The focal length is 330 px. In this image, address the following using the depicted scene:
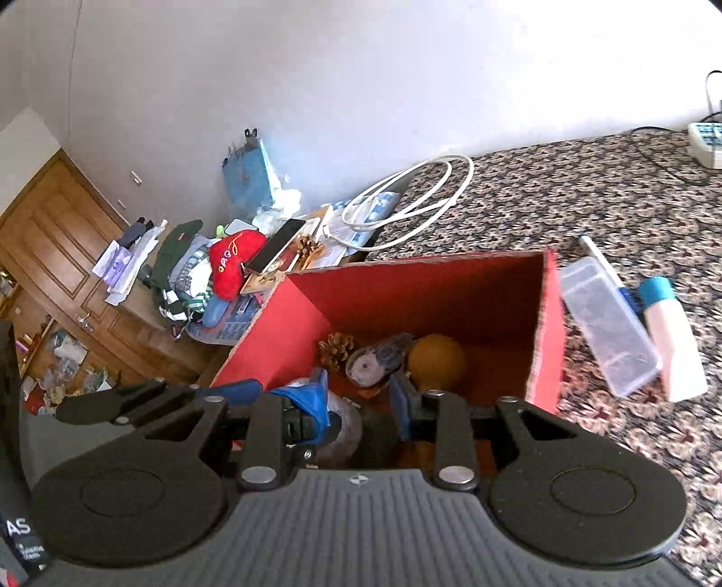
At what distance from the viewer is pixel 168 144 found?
102.2 cm

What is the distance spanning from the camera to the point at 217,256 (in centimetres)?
75.6

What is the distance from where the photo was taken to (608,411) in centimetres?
21.3

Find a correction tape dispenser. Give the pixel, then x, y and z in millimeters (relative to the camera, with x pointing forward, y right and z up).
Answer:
[377,361], at (361, 18, -71)

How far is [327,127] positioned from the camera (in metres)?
0.712

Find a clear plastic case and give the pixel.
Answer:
[607,323]

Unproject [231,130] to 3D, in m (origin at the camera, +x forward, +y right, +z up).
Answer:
(0.842, -0.372, 0.477)

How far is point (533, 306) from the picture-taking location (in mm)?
247

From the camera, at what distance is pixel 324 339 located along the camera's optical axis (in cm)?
42.6

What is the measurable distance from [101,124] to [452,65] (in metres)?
1.600

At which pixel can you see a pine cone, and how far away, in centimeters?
(336,350), 37.9 centimeters

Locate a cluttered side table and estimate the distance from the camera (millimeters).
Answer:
[144,300], 1013 millimeters

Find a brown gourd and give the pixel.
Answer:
(437, 361)

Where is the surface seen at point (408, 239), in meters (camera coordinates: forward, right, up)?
(0.526, 0.075, 0.089)

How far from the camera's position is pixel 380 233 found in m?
0.622

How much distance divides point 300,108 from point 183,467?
0.805 m

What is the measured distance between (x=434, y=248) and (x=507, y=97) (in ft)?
1.053

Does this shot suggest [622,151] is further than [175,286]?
No

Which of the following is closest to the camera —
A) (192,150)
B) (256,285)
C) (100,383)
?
(256,285)

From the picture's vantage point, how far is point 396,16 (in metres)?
0.440

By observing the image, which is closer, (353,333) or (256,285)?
(353,333)

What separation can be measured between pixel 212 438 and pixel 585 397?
0.286 metres

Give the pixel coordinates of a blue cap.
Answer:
(656, 291)
